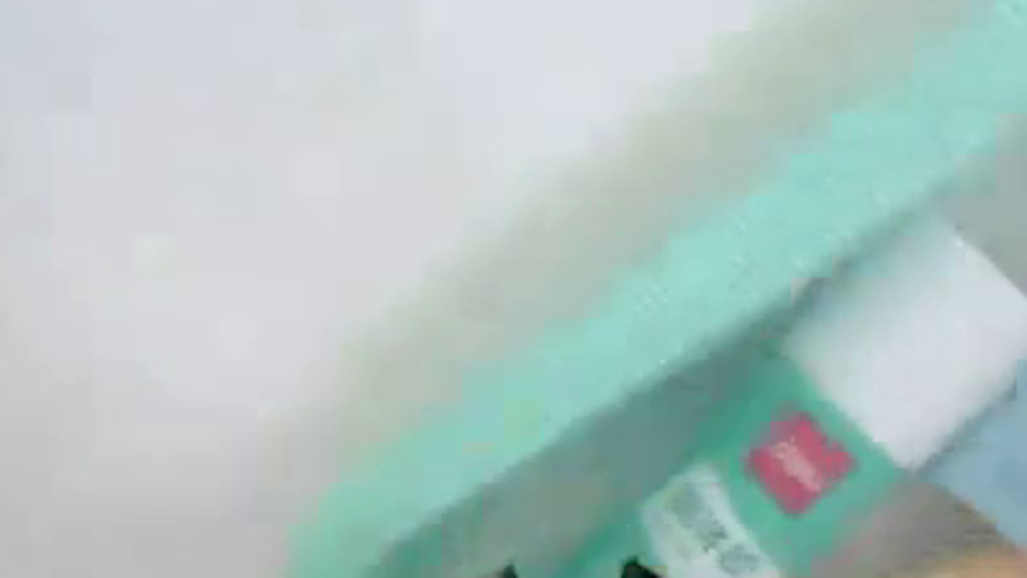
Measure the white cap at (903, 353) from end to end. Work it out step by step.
Real size ~ 2.3 cm
Endpoints: (847, 414), (989, 262)
Size in pixels = sqrt((989 - 847)**2 + (414 - 262)**2) = 208 px
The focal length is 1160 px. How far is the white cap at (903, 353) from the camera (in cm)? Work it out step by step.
Depth = focal length * real size / size in pixels = 1160 * 2.3 / 208 = 12.8 cm
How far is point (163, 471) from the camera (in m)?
0.152
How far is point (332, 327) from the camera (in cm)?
14.6
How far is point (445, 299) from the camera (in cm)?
14.4
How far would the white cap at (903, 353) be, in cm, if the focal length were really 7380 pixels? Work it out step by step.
Depth = focal length * real size / size in pixels = 7380 * 2.3 / 208 = 81.6 cm
